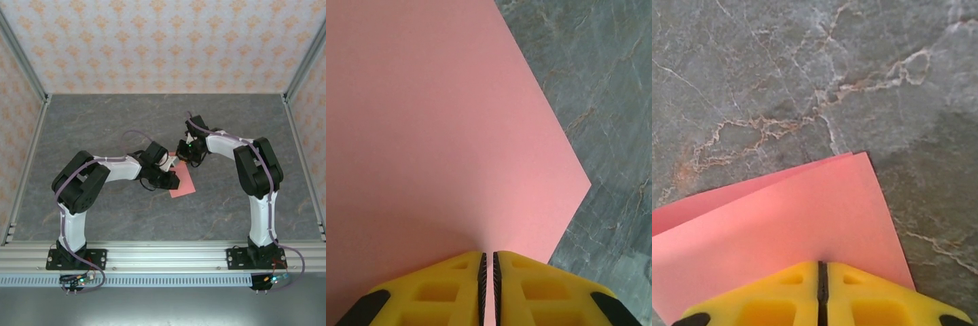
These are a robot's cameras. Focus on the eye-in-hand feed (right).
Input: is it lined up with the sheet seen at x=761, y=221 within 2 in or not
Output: yes
